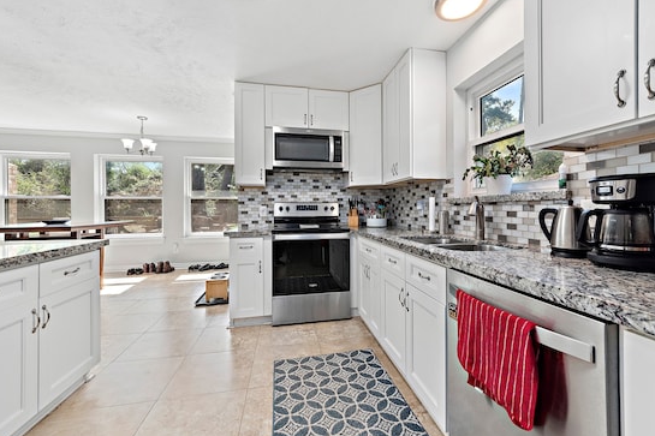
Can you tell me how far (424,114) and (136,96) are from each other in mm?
3265

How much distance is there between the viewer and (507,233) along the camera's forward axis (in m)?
1.66

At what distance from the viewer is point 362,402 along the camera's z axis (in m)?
1.60

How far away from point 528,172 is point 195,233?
5146 mm

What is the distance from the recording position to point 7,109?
3.80 metres

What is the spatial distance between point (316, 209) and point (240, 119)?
122 centimetres

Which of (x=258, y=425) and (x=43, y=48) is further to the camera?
(x=43, y=48)

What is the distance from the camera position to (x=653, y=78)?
72 centimetres

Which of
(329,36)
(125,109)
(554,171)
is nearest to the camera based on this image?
(554,171)

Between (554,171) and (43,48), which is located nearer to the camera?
(554,171)

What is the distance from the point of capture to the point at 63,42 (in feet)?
7.23

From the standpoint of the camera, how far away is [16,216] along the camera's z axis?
492 cm

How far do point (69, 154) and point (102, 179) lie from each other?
60 cm

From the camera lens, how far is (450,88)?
2.13m

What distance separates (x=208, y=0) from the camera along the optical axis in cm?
168

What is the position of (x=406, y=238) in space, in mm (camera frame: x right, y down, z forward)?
(586, 143, 1990)

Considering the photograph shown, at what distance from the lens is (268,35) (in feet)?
6.59

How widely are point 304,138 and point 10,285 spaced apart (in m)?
2.25

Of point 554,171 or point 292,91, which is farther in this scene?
point 292,91

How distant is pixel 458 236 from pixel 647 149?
46.8 inches

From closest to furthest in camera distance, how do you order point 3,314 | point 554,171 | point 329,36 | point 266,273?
point 3,314, point 554,171, point 329,36, point 266,273

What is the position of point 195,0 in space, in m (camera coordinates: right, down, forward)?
(-0.80, -1.34, 1.69)

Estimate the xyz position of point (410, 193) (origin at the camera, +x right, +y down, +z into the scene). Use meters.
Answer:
(0.87, -0.26, 2.82)
